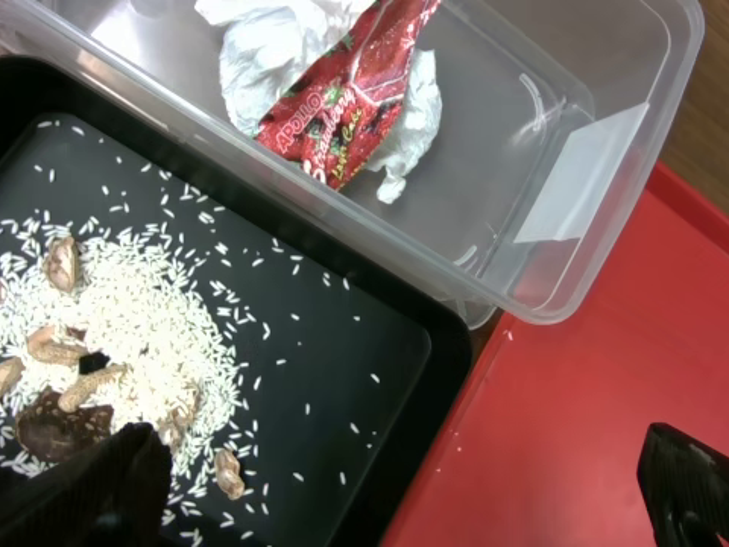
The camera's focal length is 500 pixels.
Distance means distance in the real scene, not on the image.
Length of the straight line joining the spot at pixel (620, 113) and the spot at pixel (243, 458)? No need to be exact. Around 11 in, point to point.
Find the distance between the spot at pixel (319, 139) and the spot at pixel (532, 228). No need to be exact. Roughly 5 in.
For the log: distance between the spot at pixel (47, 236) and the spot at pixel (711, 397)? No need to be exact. ~17 in
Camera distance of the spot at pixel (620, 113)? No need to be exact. Somewhere near 10 in.
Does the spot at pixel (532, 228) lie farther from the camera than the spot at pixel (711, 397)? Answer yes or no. No
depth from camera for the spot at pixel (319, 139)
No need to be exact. The depth is 10 in.
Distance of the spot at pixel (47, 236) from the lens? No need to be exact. I'd estimate 10 in.
